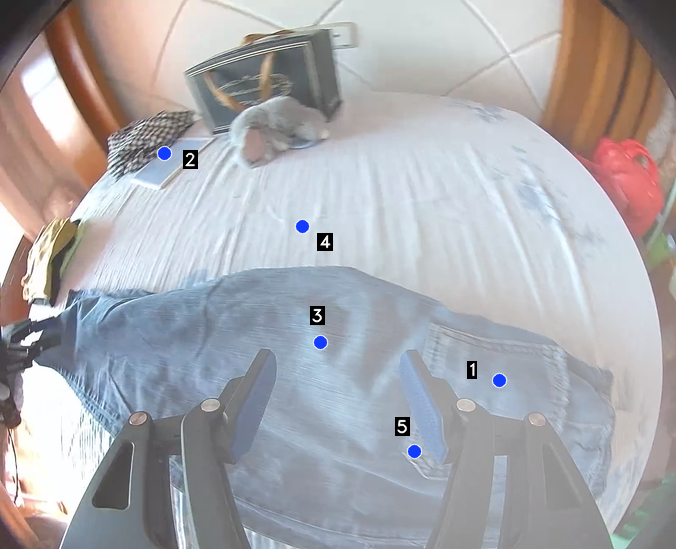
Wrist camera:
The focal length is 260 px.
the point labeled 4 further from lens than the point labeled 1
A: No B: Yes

B: Yes

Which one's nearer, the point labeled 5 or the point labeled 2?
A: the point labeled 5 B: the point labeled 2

A: the point labeled 5

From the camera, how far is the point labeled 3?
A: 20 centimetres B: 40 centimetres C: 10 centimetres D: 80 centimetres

A: 20 centimetres

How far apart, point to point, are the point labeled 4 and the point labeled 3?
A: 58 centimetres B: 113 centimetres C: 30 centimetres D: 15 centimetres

D: 15 centimetres

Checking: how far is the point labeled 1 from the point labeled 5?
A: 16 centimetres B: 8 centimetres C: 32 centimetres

B: 8 centimetres

